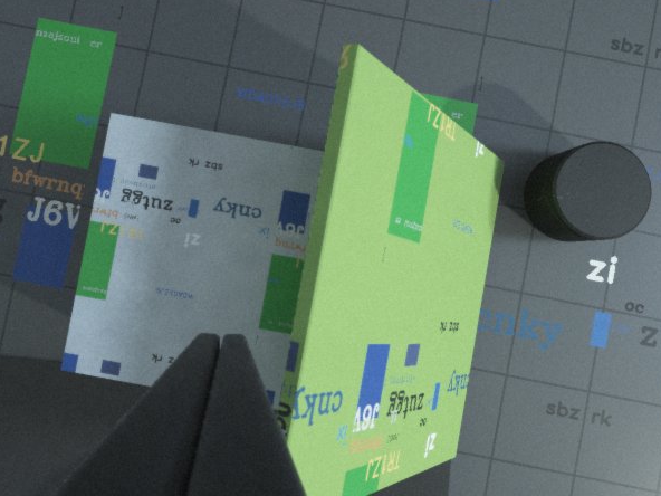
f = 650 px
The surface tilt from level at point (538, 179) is 90°.
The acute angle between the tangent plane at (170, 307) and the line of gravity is 90°.
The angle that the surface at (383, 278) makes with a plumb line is 35°.
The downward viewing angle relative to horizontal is 85°.
